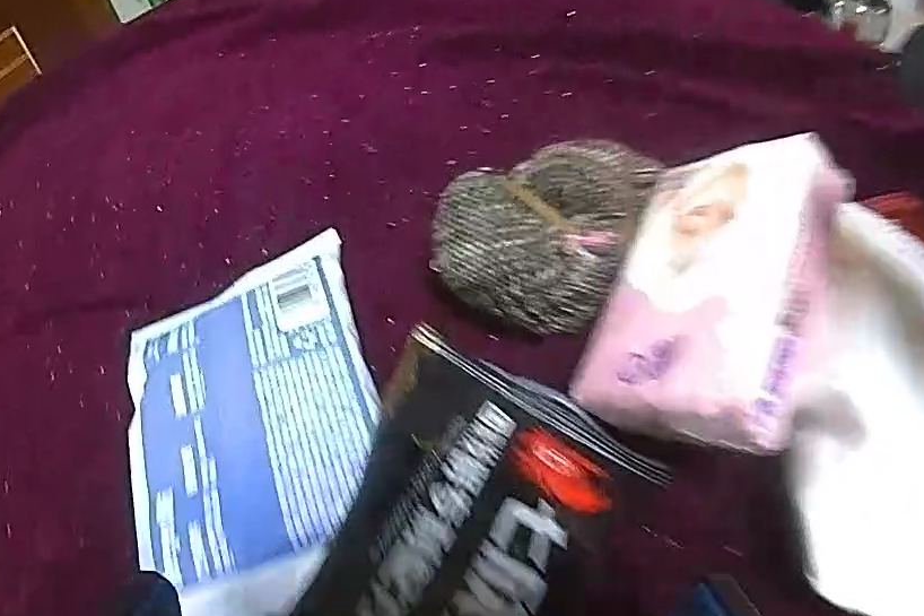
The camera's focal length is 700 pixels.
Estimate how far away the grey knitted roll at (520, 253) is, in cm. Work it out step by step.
Actual span ≈ 5.7 cm
Edges: (489, 322), (573, 141)
Apparent span = √((573 - 489)² + (322 - 141)²) = 200 px
Depth = focal length × actual span / apparent span = 700 × 5.7 / 200 = 19.9 cm
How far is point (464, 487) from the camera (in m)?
0.132
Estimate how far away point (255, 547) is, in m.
0.166
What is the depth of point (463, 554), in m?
0.125
